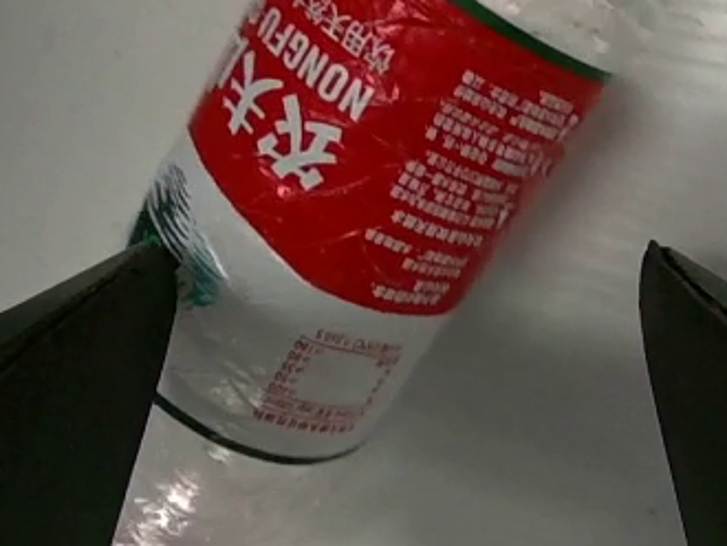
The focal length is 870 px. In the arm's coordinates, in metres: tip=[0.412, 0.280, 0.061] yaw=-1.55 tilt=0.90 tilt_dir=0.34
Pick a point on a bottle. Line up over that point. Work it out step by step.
Bottle: pixel (435, 27)
Where the gripper would land: (407, 267)
Gap right in the image ≈ 0.013 m
Gap up in the image ≈ 0.039 m
Image right, in the arm's axes = (cos(yaw), sin(yaw)) = (cos(-1.55), sin(-1.55)) = (0.021, -1.000)
Image up, in the arm's axes = (-sin(yaw), cos(yaw)) = (1.000, 0.021)
Move = gap right × image right + gap up × image up = 0.013 × (0.021, -1.000) + 0.039 × (1.000, 0.021) = (0.039, -0.012) m
New position = tip + move = (0.412, 0.280) + (0.039, -0.012) = (0.451, 0.268) m
Length of the move = √(0.039² + (-0.012)²) = 0.041 m
Lined up to begin with (within 0.02 m)? 0.041 ≥ 0.02, so no
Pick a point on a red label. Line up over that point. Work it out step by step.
Red label: pixel (377, 124)
Where the gripper would land: (407, 267)
Gap right in the image ≈ 0.004 m
Gap up in the image ≈ 0.025 m
Image right, in the arm's axes = (cos(yaw), sin(yaw)) = (cos(-1.55), sin(-1.55)) = (0.021, -1.000)
Image up, in the arm's axes = (-sin(yaw), cos(yaw)) = (1.000, 0.021)
Move = gap right × image right + gap up × image up = 0.004 × (0.021, -1.000) + 0.025 × (1.000, 0.021) = (0.025, -0.003) m
New position = tip + move = (0.412, 0.280) + (0.025, -0.003) = (0.437, 0.277) m
Length of the move = √(0.025² + (-0.003)²) = 0.025 m
Lined up to begin with (within 0.02 m)? 0.025 ≥ 0.02, so no
